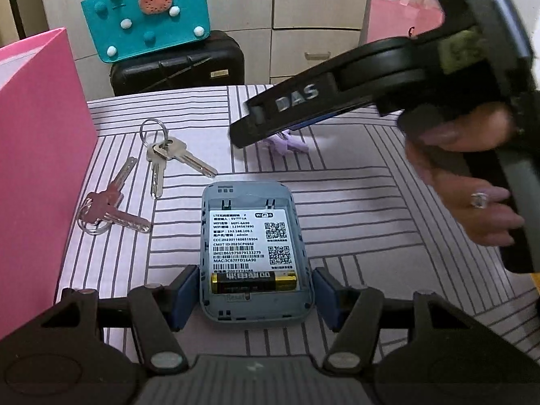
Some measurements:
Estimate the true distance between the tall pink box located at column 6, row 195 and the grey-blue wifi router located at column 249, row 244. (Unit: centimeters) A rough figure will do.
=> Around 13 centimeters
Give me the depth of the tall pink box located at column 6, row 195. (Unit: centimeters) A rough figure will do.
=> Around 11 centimeters
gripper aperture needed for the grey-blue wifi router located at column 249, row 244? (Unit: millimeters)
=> Around 56 millimeters
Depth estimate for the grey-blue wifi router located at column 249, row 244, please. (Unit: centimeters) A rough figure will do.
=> Around 16 centimeters
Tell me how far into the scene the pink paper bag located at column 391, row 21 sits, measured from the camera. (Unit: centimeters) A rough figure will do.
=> Around 66 centimeters
